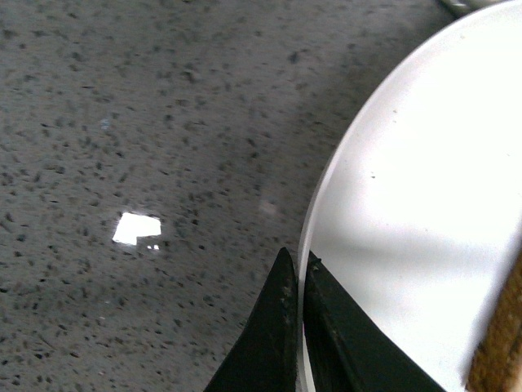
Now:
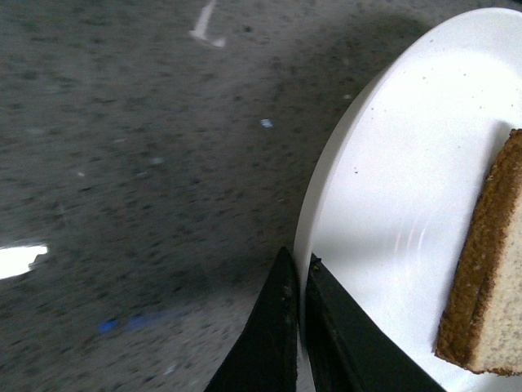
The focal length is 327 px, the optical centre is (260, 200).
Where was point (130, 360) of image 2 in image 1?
out of view
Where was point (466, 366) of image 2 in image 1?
out of view
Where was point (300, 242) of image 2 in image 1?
moved
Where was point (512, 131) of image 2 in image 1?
out of view
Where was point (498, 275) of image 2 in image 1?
out of view
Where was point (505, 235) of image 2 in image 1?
out of view
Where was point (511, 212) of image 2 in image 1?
out of view
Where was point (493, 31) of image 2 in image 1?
out of view
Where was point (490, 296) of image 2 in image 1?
out of view
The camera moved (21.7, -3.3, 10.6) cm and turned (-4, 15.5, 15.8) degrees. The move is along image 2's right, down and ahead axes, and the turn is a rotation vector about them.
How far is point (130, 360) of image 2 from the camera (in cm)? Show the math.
Same point in image 1: out of view, so can't triangulate
Estimated depth ≈ 11.3 cm
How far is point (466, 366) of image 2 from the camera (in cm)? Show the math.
Same point in image 1: out of view, so can't triangulate
Estimated depth ≈ 13.7 cm
